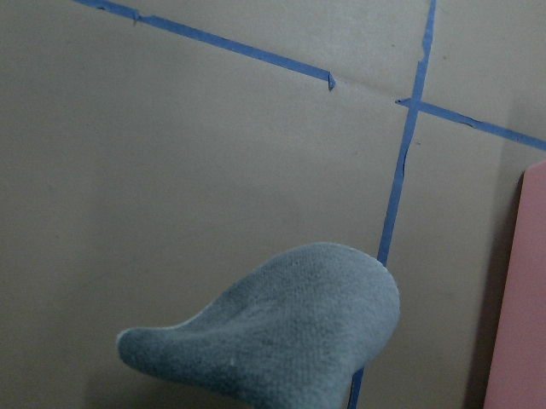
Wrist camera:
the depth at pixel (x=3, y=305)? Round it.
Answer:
0.30 meters.
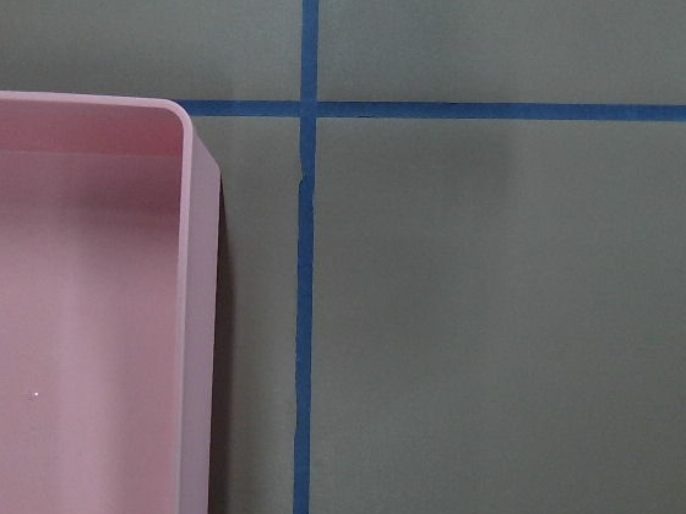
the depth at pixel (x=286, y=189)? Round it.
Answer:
0.36 meters.
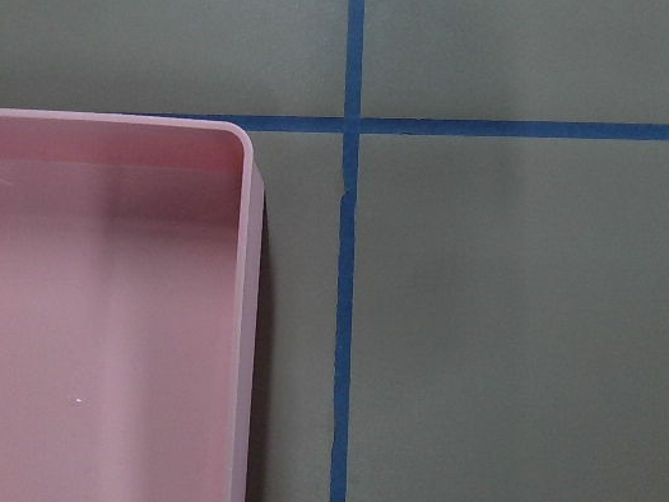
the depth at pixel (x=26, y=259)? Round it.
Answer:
0.38 meters.
